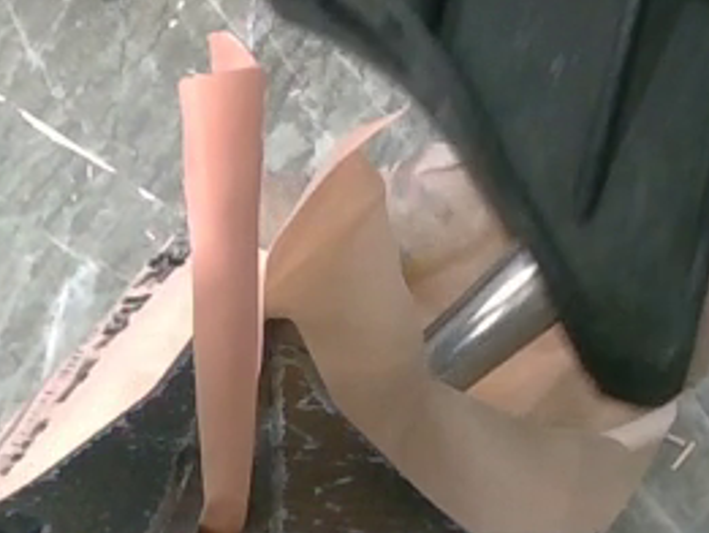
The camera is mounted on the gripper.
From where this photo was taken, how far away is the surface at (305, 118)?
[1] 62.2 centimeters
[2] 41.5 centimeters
[2]
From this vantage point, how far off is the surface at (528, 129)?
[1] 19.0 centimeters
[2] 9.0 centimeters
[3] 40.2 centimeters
[1]
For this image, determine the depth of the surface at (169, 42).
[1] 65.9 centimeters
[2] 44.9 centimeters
[2]
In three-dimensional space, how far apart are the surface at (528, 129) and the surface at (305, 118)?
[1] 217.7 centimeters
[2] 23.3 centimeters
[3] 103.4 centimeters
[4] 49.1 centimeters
[2]
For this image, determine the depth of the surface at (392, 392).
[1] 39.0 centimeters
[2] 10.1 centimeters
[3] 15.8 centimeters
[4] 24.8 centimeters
[3]
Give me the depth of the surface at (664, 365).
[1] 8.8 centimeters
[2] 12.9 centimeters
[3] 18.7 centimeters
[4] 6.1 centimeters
[3]
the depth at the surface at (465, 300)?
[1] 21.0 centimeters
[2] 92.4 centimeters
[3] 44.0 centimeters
[1]
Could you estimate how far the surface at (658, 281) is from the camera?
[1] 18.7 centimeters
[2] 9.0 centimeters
[1]
